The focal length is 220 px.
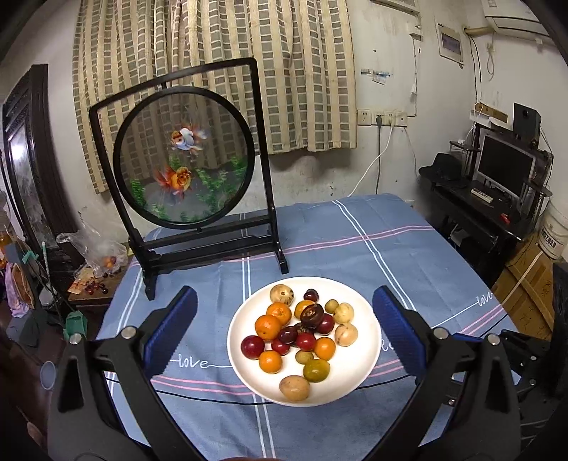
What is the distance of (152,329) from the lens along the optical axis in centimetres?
6.9

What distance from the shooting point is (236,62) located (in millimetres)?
303

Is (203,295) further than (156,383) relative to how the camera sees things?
Yes

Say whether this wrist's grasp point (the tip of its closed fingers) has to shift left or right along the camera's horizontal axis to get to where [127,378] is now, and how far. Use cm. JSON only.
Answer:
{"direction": "left", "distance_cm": 4.8}

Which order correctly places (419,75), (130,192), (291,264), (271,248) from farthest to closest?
(419,75), (271,248), (291,264), (130,192)

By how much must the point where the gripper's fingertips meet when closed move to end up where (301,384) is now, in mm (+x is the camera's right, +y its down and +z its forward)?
(25, 187, 111)

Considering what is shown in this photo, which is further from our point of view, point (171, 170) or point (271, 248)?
point (271, 248)

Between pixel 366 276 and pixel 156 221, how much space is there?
0.47m

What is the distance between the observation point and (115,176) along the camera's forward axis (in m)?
0.35

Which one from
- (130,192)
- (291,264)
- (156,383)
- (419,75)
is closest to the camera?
(156,383)

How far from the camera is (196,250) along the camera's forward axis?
1.620 ft

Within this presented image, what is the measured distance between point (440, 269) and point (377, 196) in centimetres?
36.5

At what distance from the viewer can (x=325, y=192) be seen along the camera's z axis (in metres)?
1.22

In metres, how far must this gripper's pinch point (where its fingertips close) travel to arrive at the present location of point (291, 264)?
0.38

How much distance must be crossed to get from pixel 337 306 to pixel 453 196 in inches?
41.54

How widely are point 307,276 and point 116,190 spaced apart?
0.46 metres

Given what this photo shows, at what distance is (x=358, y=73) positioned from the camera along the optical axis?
2.852 ft

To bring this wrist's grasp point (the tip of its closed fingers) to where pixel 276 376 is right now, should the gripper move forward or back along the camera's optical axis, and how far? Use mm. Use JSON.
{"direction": "forward", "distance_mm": 153}

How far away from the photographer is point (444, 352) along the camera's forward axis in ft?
0.17

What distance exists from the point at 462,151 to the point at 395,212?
3.362 feet

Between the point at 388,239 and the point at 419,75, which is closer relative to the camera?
the point at 388,239

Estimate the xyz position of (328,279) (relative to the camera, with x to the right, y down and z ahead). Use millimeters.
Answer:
(89, 108, 414)

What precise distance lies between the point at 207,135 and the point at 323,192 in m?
0.93

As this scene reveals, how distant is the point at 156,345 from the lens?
0.06 m

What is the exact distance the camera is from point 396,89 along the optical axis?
3.011 feet

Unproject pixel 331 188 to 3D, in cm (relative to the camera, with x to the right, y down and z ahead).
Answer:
(27.3, -20.9, 120.8)

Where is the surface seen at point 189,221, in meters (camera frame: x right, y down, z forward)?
(-0.210, -0.007, 0.452)
